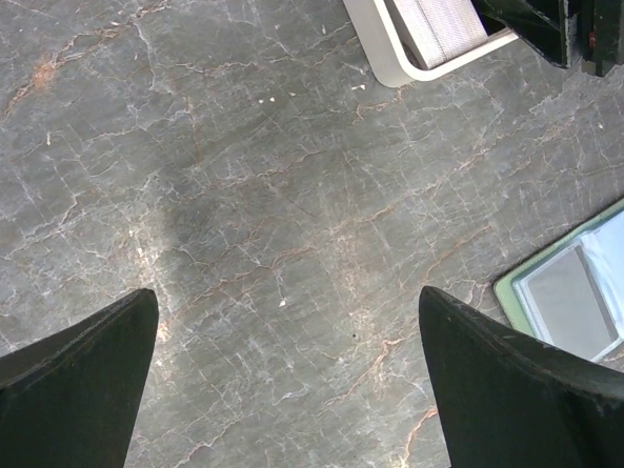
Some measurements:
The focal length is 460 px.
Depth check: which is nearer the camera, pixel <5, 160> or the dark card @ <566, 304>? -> pixel <5, 160>
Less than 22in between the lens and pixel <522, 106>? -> yes
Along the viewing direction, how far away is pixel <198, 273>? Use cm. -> 28.8cm
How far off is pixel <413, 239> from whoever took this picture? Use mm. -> 320mm
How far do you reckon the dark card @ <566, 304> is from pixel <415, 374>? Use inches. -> 4.9in
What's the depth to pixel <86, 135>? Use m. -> 0.266m
